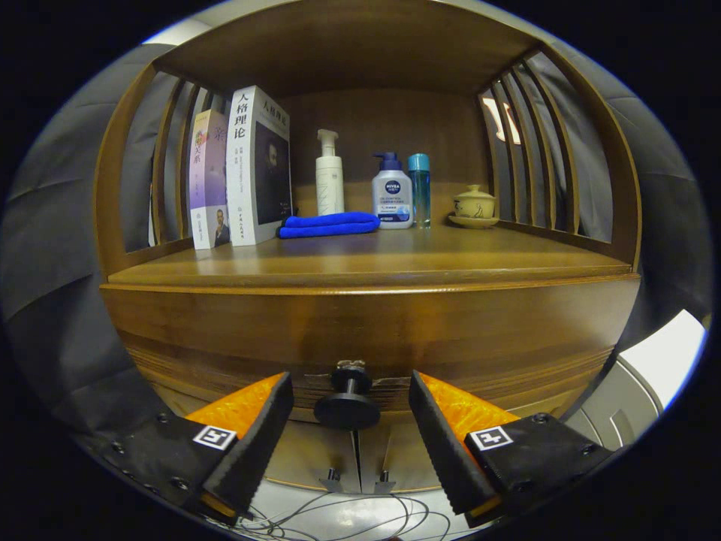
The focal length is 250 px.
**Question:** In three-dimensional space, how far apart are pixel (484, 418) and pixel (363, 157) in centimetres? No need to be exact.
**Answer:** Estimated: 49 cm.

**Question:** In three-dimensional space, how far apart are the counter at (366, 263) and the drawer knob at (347, 402) in centimetres? No need to be exact.
**Answer:** Estimated: 10 cm.

**Question:** In three-dimensional space, how far apart are pixel (380, 133) and pixel (188, 163) in centimetres? No need to be exact.
**Answer:** Estimated: 36 cm.

**Question:** In three-dimensional space, how far apart are pixel (423, 173) and pixel (194, 249) in centimetres? No need to be exact.
**Answer:** Estimated: 37 cm.

**Question:** What distance is the counter at (366, 263) from the camera at in centimetres? No need to be exact.
**Answer:** 16 cm or so.

